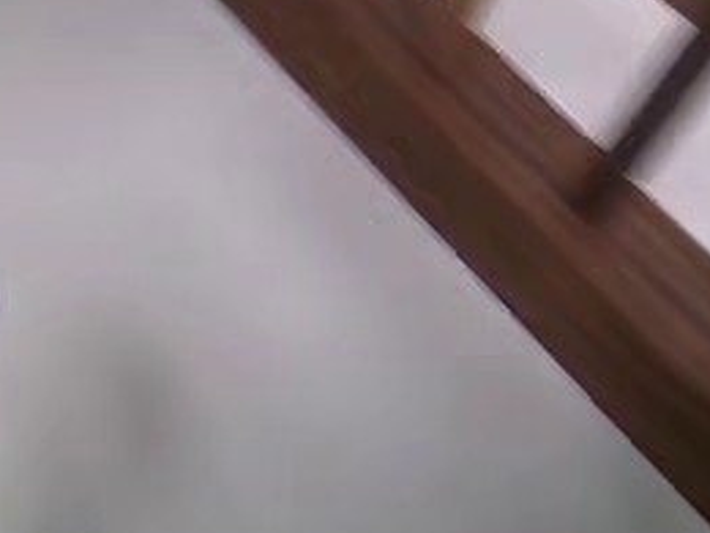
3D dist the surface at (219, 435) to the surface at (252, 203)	0.047 metres
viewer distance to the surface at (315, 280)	0.180 metres
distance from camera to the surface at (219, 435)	0.155 metres
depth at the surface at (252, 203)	0.186 metres
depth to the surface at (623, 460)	0.176 metres
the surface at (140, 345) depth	0.159 metres
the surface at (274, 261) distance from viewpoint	0.180 metres
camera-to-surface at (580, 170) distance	0.179 metres
